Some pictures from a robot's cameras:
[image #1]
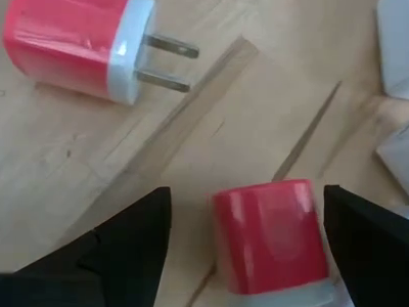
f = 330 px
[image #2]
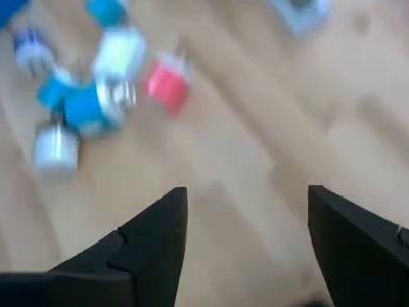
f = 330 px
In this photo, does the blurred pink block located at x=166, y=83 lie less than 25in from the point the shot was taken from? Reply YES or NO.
YES

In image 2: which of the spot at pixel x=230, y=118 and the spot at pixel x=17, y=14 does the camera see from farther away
the spot at pixel x=17, y=14

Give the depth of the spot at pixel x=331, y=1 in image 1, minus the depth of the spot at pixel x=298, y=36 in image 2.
-5.3in

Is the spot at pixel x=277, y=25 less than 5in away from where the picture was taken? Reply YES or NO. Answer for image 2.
NO

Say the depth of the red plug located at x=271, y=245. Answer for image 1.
3.4in

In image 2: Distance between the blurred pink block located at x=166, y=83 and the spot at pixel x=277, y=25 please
4.4in

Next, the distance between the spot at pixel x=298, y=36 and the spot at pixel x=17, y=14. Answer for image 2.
12.7in

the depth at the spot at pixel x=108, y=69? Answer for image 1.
3.7in

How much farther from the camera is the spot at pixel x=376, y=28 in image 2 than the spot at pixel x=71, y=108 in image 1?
5.7in

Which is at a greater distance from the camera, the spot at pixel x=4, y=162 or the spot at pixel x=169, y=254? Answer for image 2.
the spot at pixel x=4, y=162

